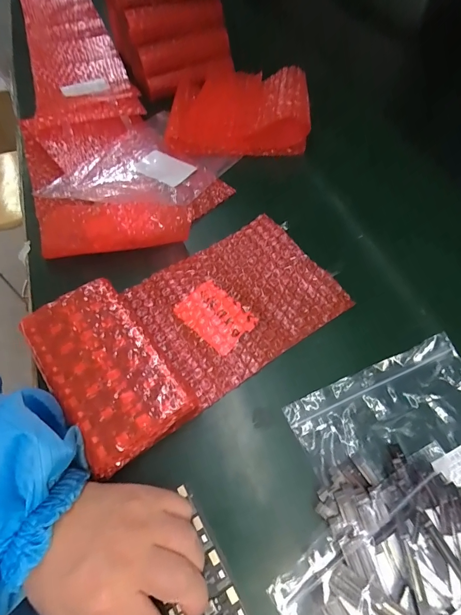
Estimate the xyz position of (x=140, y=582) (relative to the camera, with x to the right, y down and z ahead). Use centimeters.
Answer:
(-4.9, 15.0, 18.5)

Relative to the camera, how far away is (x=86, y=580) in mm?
176

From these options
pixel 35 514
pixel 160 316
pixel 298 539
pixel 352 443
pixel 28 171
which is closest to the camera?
pixel 35 514

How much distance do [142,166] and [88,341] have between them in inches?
10.06

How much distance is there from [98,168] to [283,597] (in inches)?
18.12

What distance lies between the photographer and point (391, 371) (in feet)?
0.95

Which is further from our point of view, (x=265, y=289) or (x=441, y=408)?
(x=265, y=289)

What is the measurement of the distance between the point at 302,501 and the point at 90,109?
0.51m

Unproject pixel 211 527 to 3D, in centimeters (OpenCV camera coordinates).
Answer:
(-1.3, 15.3, 23.6)

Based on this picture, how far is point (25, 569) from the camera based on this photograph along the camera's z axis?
181mm

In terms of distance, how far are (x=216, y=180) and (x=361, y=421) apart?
0.32 meters

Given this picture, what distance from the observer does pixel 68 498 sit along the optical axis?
206mm

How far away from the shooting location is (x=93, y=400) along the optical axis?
0.25 meters

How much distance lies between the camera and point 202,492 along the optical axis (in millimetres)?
245

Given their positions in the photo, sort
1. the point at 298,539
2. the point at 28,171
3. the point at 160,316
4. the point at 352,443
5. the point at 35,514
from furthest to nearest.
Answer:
the point at 28,171 > the point at 160,316 > the point at 352,443 > the point at 298,539 > the point at 35,514

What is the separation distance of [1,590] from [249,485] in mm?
160

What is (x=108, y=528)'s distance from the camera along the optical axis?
0.20 meters

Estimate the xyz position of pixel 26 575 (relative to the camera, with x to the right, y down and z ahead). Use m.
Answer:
(-0.109, 0.143, 0.181)

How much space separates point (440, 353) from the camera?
0.952 ft

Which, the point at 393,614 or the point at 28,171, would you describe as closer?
the point at 393,614

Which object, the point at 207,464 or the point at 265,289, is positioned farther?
the point at 265,289

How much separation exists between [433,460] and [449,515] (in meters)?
0.04

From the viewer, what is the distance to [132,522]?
205mm
